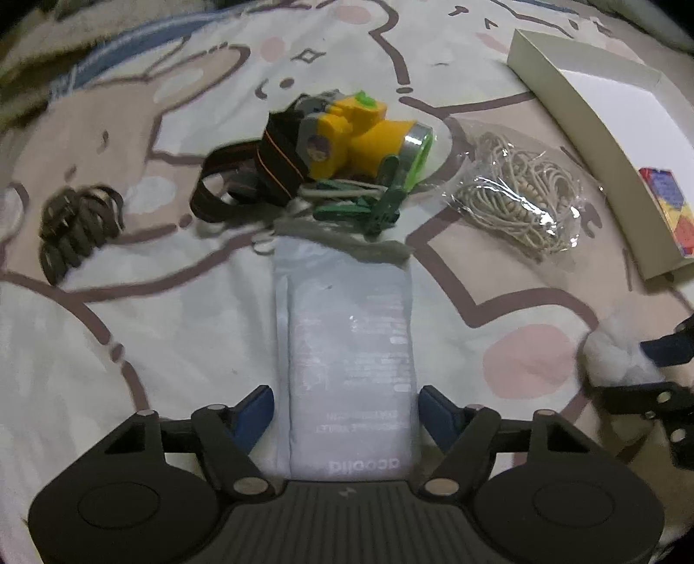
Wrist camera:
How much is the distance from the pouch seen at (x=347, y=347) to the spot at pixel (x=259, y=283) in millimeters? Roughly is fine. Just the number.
70
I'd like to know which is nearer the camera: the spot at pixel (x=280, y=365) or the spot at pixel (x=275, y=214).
spot at pixel (x=280, y=365)
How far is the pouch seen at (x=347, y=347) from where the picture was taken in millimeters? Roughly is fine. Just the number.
159
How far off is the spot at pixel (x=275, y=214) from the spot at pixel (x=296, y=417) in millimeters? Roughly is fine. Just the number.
127
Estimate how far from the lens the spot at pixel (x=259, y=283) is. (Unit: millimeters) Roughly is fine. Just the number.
189
